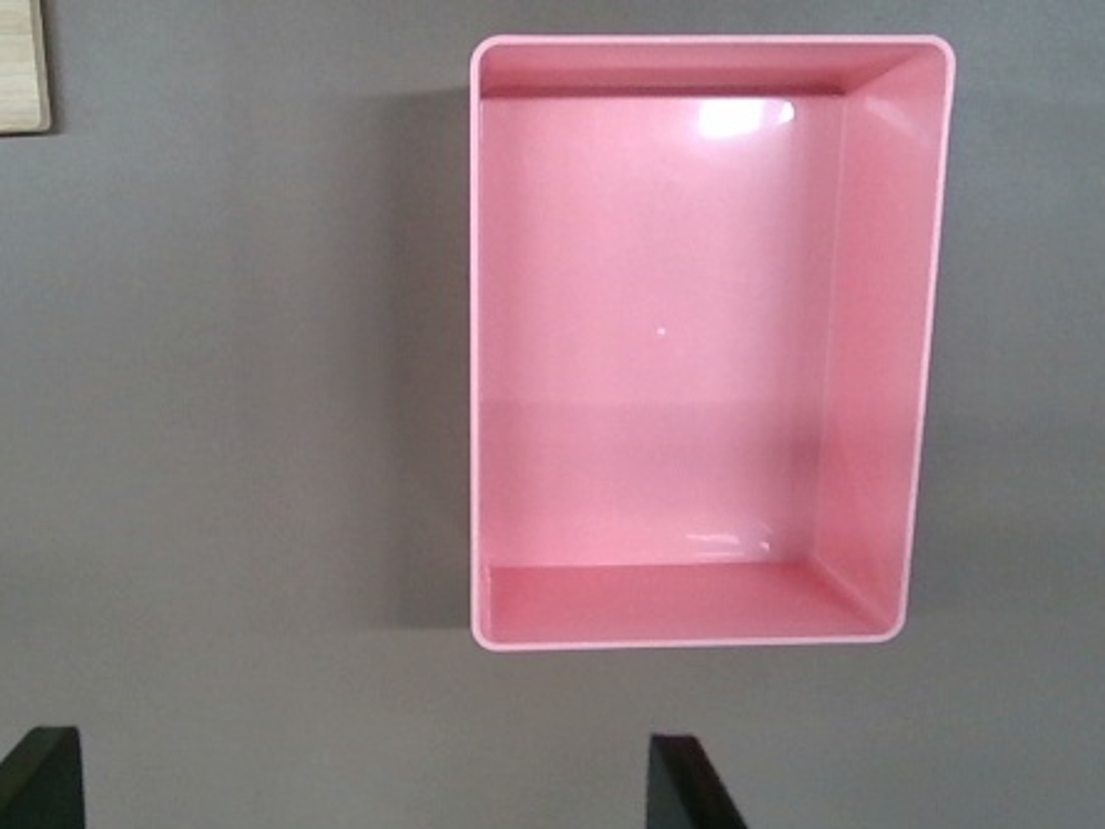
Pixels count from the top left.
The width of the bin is 10 in.
